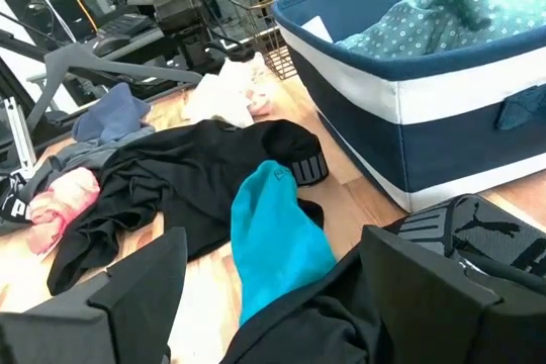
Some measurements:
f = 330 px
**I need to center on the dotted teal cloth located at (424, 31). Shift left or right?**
right

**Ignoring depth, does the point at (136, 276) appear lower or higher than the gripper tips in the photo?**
lower

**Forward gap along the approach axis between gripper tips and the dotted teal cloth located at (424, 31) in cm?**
17.8 cm

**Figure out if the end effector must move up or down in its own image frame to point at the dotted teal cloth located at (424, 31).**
up

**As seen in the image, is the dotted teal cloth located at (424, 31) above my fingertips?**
yes

